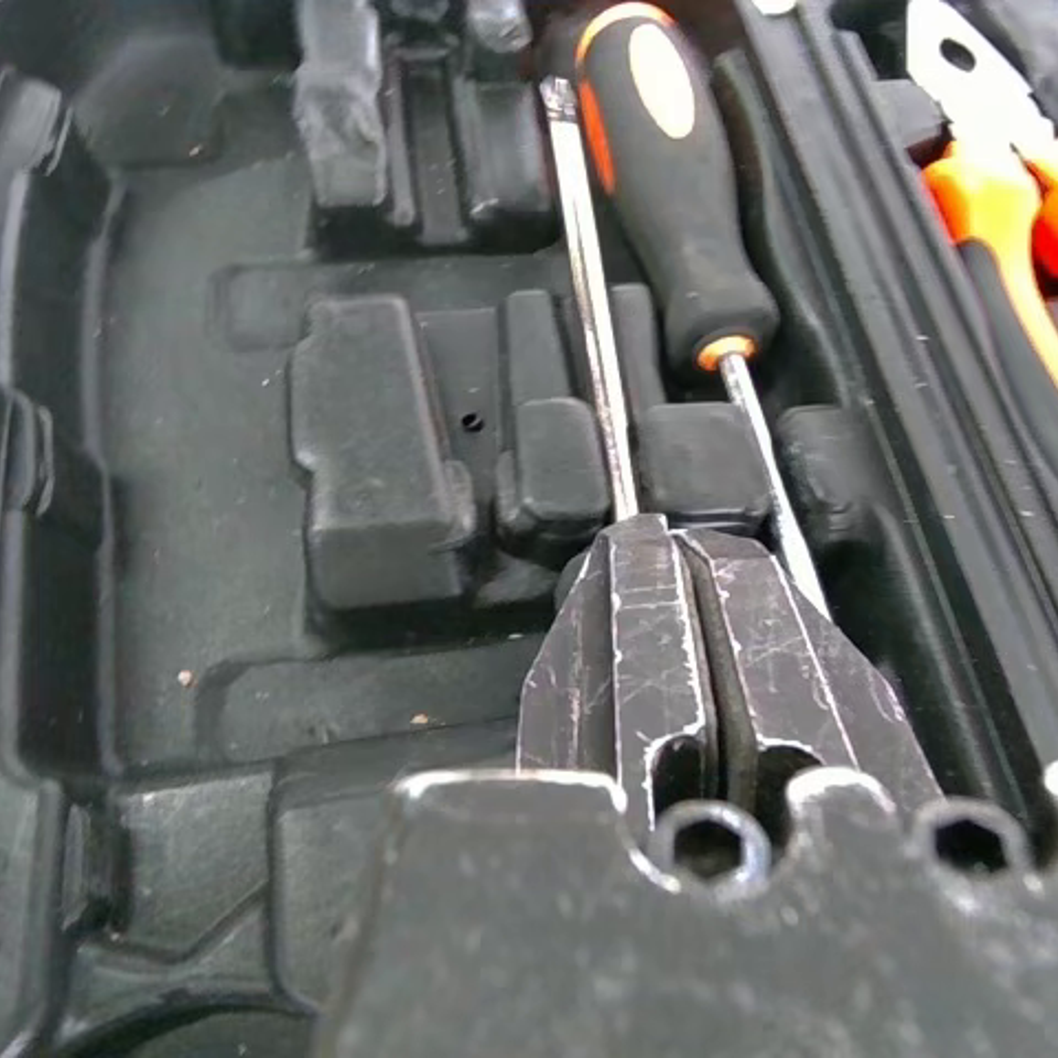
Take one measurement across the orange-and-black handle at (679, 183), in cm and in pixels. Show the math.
Actual span ≈ 2.2 cm
Edges: (613, 205), (733, 167)
Span in the image = sqrt((733 - 613)^2 + (205 - 167)^2) = 126 px
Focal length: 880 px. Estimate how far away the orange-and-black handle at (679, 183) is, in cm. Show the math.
Distance from the camera = focal length * actual span / span in the image = 880 * 2.2 / 126 = 15.4 cm
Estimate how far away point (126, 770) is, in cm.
11.4
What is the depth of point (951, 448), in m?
0.13
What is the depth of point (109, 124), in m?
0.16
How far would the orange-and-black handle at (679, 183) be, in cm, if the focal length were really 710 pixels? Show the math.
Distance from the camera = focal length * actual span / span in the image = 710 * 2.2 / 126 = 12.4 cm
